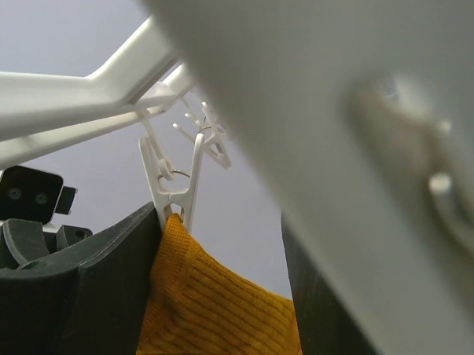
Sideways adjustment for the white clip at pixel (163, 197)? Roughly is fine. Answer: left by 2 cm
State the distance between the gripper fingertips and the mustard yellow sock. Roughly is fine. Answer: 5 cm
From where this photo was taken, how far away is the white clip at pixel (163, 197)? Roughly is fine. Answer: 12 cm
